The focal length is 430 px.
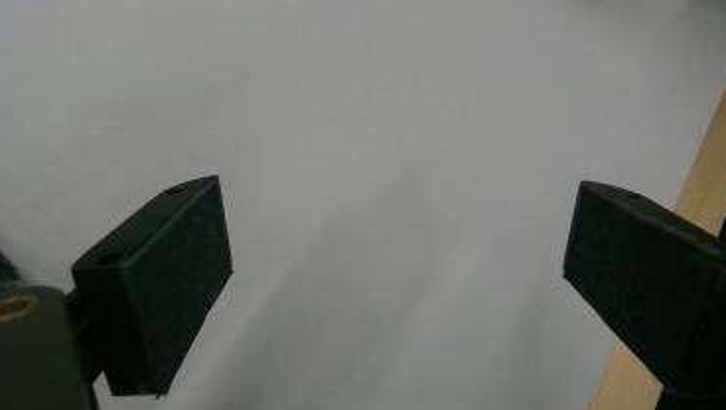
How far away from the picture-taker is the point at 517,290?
0.510 ft

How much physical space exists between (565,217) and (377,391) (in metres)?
0.100

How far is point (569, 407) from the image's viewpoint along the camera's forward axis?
5.57 inches

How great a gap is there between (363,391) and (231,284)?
55 millimetres

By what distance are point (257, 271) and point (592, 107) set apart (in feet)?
0.520

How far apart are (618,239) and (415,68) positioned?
11.8 centimetres

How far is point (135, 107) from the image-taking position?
6.28 inches

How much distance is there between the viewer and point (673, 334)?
0.244ft

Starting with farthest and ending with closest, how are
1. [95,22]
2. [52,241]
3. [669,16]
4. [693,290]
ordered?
1. [669,16]
2. [95,22]
3. [52,241]
4. [693,290]

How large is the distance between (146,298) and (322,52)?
0.135m

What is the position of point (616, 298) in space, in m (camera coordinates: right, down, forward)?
(0.054, 0.020, 0.089)

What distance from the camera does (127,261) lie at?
0.067m

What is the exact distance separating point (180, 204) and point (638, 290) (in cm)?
9.2

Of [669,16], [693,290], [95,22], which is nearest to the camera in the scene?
[693,290]

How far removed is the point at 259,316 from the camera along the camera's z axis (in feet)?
0.457

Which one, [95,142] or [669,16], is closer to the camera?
[95,142]

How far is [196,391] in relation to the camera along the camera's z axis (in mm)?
128

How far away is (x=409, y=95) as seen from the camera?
6.94 inches

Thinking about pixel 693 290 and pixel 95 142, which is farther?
pixel 95 142

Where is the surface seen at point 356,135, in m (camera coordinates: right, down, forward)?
(-0.003, -0.027, 0.166)

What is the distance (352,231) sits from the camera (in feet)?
0.507

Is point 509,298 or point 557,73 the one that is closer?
point 509,298

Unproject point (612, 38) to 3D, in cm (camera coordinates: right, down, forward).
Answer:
(12.2, -8.2, 20.8)
